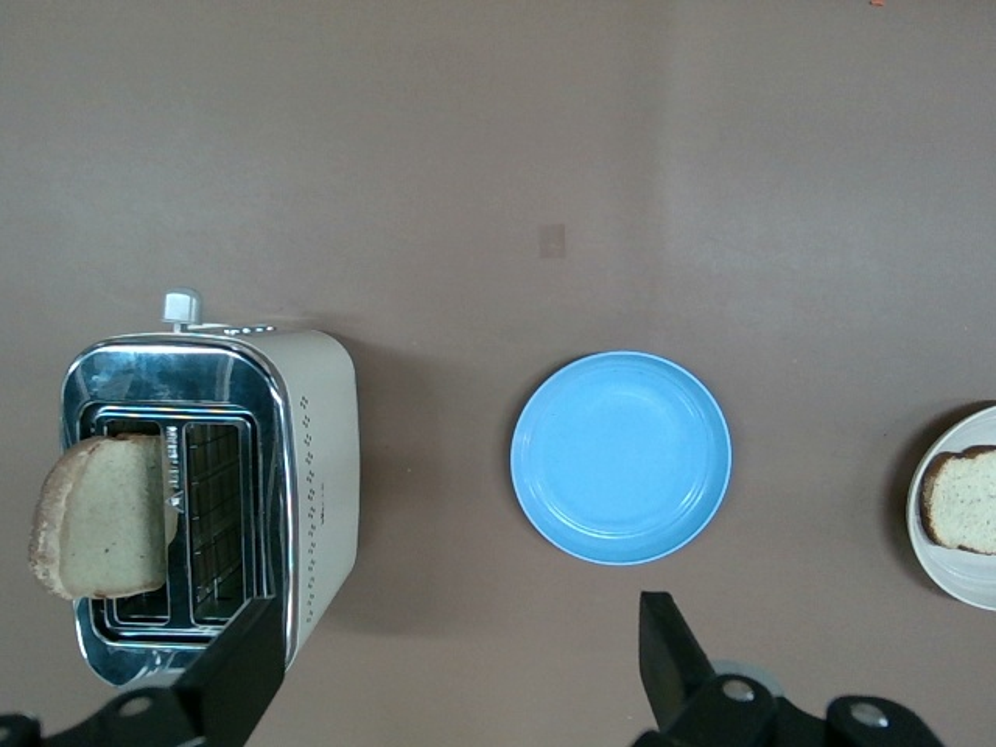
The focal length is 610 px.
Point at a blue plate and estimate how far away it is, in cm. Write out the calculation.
Pixel: (620, 442)
Edges: (511, 458), (730, 458)
Size in the image = 730 - 511 = 219 px
Physical size ≈ 20.0 cm
Distance from the camera = focal length × physical size / size in the image = 610 × 20.0 / 219 = 55.7 cm
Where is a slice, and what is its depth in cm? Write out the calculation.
Pixel: (959, 481)
Edges: (957, 453), (957, 548)
Size in the image = 548 - 453 = 95 px
Physical size ≈ 8.9 cm
Distance from the camera = focal length × physical size / size in the image = 610 × 8.9 / 95 = 57.1 cm
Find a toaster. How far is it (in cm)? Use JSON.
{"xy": [246, 405], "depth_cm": 38.0}
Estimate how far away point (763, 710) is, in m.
0.099
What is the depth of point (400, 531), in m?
0.581
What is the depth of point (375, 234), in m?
0.546
